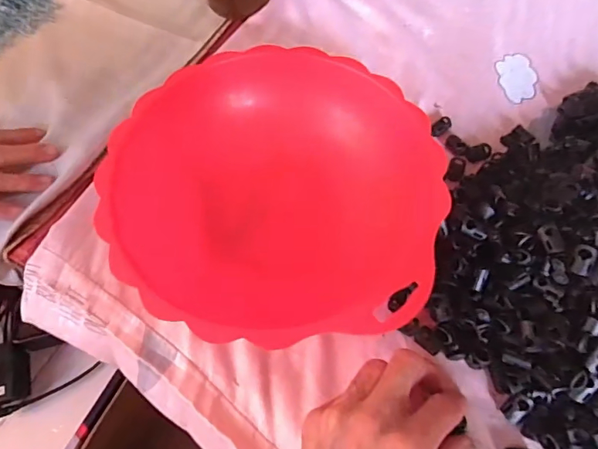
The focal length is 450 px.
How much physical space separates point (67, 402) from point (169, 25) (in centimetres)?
51.6

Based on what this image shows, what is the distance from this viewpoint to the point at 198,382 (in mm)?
326

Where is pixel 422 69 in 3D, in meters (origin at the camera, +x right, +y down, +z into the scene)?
(0.127, -0.162, 0.460)

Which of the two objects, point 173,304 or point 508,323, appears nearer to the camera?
point 173,304

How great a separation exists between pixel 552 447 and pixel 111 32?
1.791ft

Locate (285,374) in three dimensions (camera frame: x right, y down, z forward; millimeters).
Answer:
(-10, 106, 329)

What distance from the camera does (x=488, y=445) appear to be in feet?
0.99

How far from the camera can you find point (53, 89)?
0.45m

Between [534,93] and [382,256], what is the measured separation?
26.4 cm

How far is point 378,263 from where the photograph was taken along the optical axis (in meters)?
0.31

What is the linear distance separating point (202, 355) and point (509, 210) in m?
0.25

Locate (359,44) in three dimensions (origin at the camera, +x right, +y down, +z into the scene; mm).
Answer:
(65, -197, 480)

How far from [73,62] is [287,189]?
0.30m

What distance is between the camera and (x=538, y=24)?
49.1cm

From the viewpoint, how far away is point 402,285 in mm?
291

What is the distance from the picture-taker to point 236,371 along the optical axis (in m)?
0.33

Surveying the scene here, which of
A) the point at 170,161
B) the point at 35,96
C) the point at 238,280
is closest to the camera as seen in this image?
the point at 238,280

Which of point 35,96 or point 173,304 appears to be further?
point 35,96

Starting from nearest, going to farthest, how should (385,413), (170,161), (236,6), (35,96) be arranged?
(385,413), (170,161), (35,96), (236,6)

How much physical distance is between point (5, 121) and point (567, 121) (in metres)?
0.54

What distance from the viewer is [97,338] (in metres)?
0.35

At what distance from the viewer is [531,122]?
1.408 ft

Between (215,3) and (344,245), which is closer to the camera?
(344,245)
